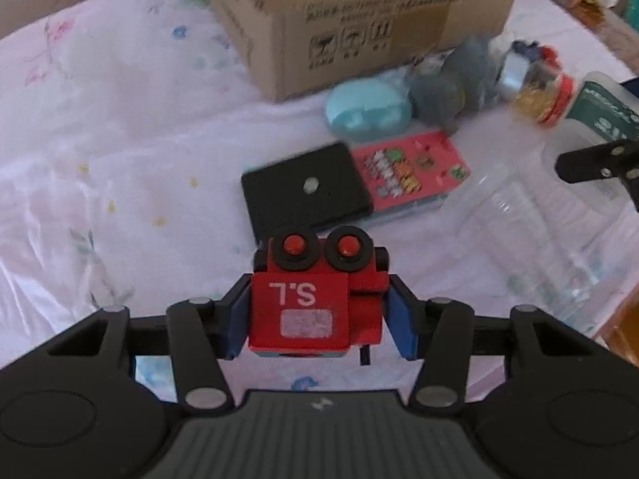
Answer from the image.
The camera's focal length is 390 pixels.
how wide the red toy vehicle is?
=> 4.7 centimetres
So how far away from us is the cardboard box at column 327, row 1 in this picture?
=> 22.0 centimetres
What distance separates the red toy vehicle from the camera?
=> 13.1 centimetres
